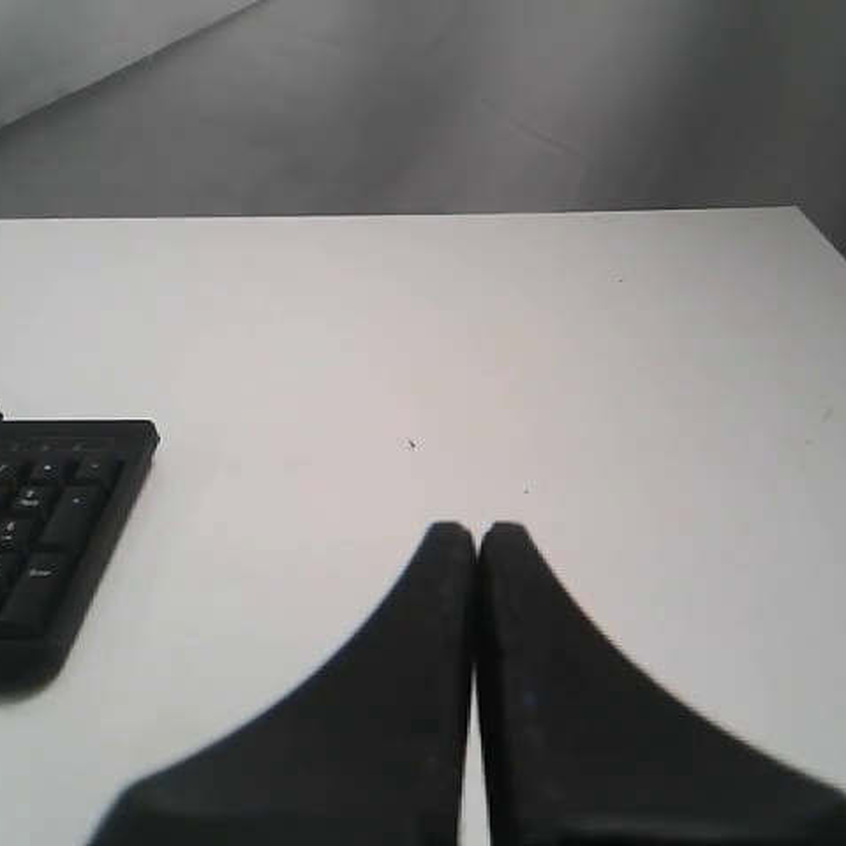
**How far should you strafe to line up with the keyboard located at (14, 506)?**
18.4 centimeters to the left.

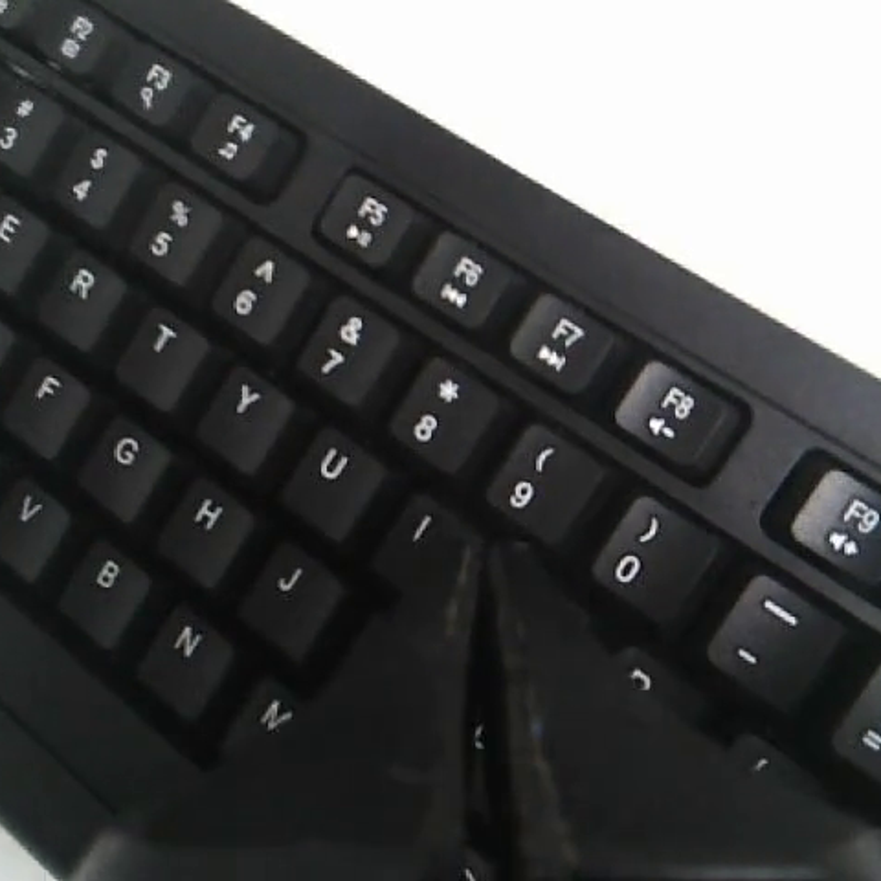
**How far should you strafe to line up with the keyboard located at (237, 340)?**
4.1 centimeters to the left.

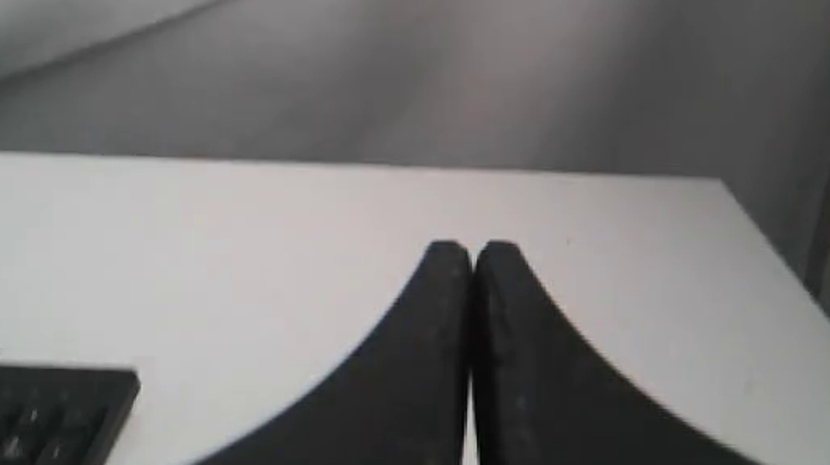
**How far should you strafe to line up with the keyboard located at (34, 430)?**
19.5 centimeters to the left.

